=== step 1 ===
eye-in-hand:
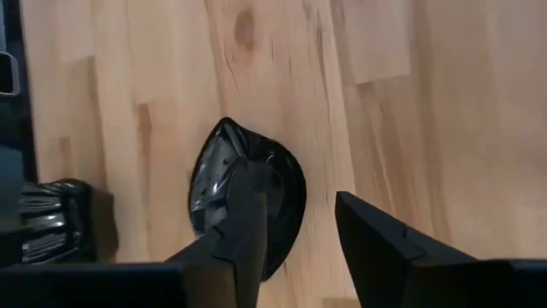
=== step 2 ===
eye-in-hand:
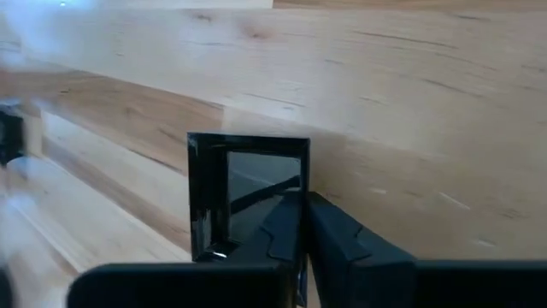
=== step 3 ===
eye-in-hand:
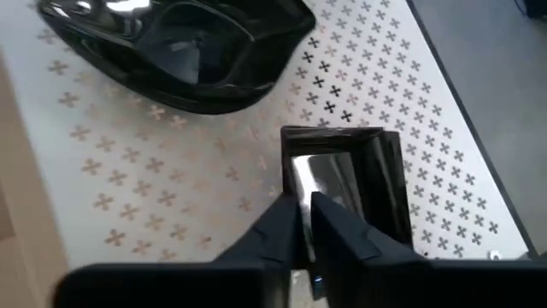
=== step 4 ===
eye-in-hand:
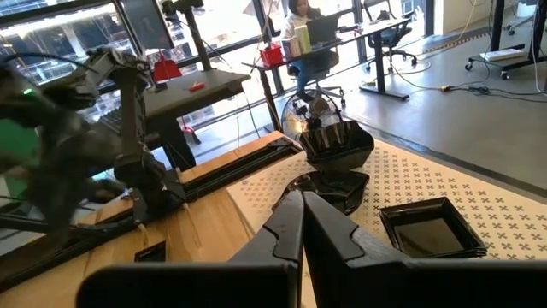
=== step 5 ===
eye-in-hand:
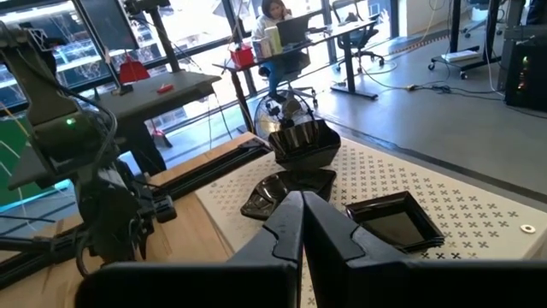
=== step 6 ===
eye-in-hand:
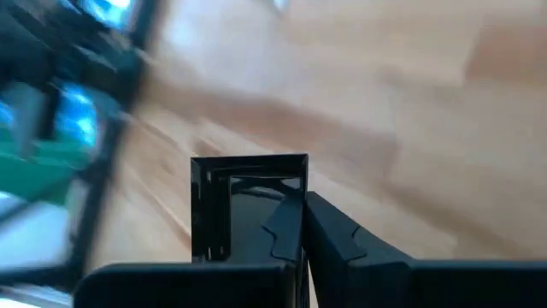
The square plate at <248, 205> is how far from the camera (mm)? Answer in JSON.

{"estimate_mm": 113}

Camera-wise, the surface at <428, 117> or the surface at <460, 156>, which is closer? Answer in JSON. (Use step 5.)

{"estimate": "surface at <460, 156>"}

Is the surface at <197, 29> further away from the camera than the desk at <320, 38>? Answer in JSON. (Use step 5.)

{"estimate": true}

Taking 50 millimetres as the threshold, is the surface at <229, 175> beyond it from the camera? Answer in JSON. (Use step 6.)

{"estimate": true}

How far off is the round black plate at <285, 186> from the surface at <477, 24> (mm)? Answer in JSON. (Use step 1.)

{"estimate_mm": 152}

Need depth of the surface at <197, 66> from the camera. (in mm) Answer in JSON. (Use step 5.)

{"estimate_mm": 3446}

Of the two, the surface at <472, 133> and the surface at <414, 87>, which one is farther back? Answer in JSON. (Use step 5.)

{"estimate": "surface at <414, 87>"}

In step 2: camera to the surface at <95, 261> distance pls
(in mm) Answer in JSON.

{"estimate_mm": 231}

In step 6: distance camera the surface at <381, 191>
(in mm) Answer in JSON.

{"estimate_mm": 183}

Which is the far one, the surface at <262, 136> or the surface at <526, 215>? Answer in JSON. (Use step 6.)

{"estimate": "surface at <262, 136>"}

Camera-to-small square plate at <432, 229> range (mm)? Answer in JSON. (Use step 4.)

{"estimate_mm": 243}

